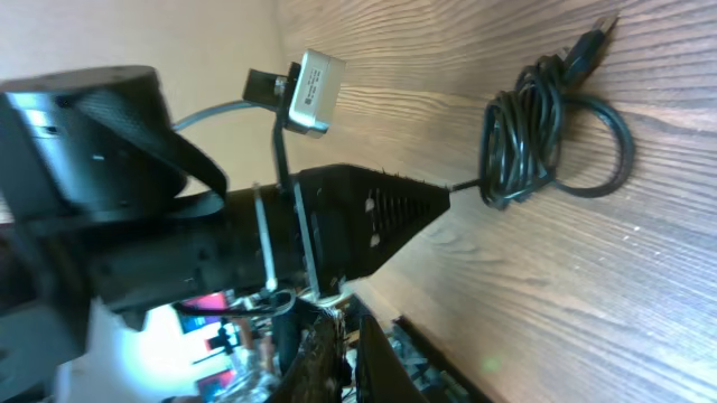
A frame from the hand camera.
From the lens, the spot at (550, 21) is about eleven inches away.
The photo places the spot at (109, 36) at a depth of twenty-five inches.
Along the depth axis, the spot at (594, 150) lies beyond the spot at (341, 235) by three inches.
